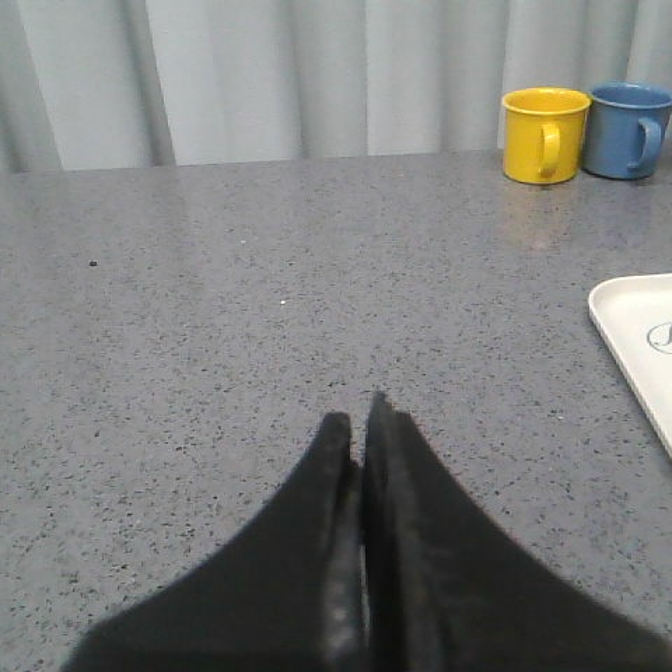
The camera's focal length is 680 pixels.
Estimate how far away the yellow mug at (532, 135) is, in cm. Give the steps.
Physical span ≈ 6.7 cm
Edge pixels: (504, 135), (583, 135)
Span in the image = 583 − 504 = 79 px
Distance = focal length × physical span / span in the image = 680 × 6.7 / 79 = 57.7 cm
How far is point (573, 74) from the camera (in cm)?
68.4
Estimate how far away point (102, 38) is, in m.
0.644
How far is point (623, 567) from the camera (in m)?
0.282
